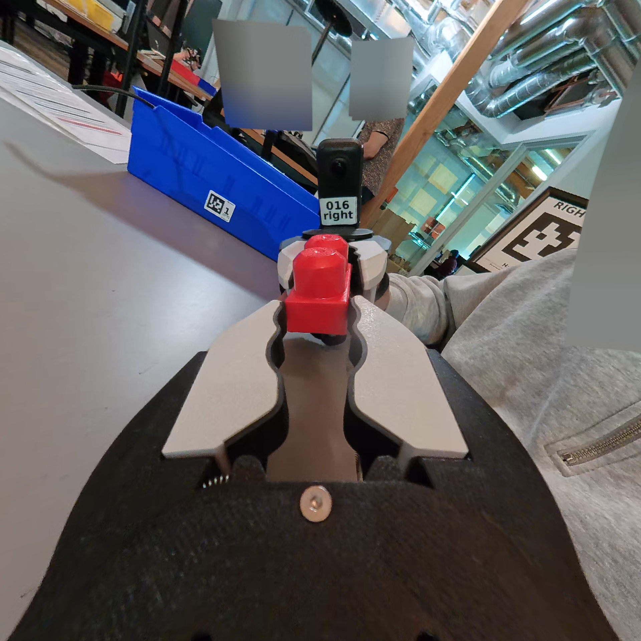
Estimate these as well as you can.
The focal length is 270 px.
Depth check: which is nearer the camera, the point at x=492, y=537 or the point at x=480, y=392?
the point at x=492, y=537
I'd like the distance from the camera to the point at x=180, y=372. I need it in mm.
~85 mm
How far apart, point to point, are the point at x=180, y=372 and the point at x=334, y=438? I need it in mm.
~175 mm
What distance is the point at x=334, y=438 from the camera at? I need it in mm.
~228 mm
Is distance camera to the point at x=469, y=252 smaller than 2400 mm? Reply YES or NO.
NO
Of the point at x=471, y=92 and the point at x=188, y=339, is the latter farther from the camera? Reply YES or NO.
NO
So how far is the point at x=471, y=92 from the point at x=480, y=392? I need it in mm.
~4329 mm
